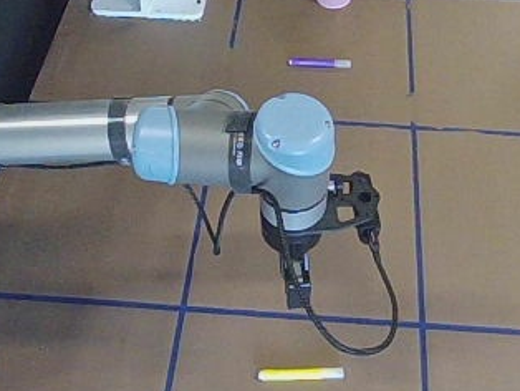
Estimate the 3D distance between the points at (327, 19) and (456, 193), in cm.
51.5
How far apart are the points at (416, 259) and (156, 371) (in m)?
0.47
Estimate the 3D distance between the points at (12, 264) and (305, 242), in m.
0.64
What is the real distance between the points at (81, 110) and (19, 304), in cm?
49.1
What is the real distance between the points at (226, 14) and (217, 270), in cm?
63.4
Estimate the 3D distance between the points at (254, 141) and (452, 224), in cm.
64.6
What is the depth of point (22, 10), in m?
1.41
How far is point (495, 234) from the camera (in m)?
1.10
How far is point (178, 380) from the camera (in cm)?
95.8
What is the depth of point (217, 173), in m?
0.59
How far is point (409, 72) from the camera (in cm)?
132.1
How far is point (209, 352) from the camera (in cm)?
98.2
